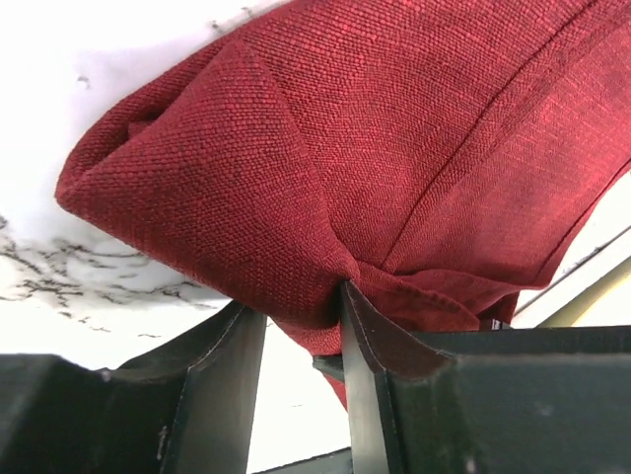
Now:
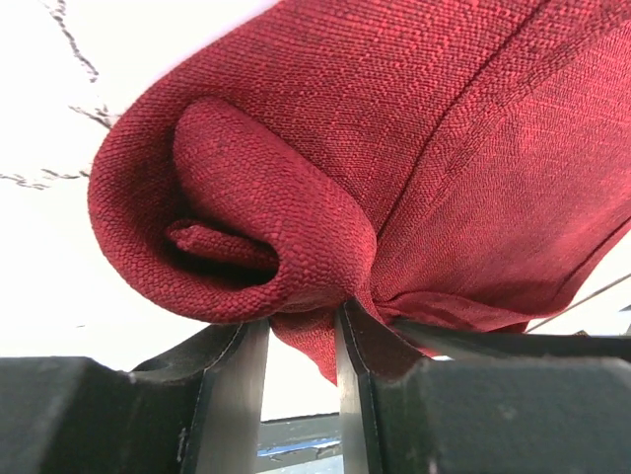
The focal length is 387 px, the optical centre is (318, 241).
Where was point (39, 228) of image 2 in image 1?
out of view
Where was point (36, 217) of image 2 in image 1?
out of view
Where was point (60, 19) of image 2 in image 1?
out of view
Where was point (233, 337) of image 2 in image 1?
on the gripper
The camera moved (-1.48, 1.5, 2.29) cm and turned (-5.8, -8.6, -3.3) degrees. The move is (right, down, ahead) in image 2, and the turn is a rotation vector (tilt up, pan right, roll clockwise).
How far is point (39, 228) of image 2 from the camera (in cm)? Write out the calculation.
Same point in image 1: out of view, so can't triangulate
Depth by eye: about 9.7 cm
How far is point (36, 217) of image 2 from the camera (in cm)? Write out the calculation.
Same point in image 1: out of view, so can't triangulate
Depth by eye: about 9.5 cm
